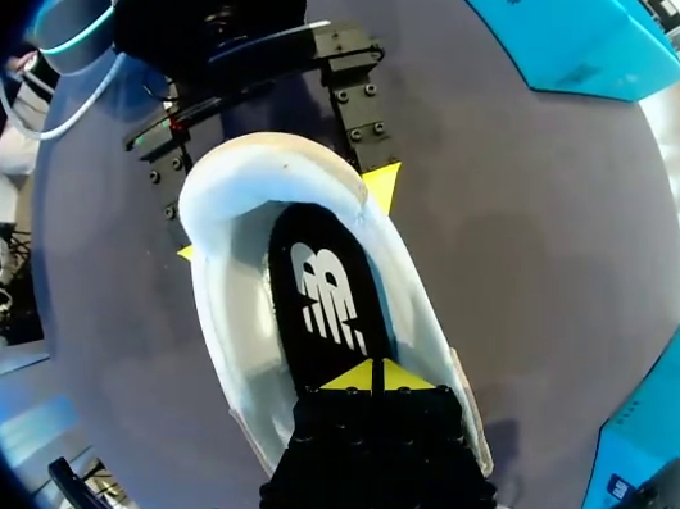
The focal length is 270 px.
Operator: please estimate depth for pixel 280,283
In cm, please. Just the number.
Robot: 12.8
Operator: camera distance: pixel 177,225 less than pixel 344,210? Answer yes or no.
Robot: No
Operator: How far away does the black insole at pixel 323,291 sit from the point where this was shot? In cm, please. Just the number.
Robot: 12.5
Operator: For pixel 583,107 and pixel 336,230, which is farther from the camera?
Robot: pixel 583,107
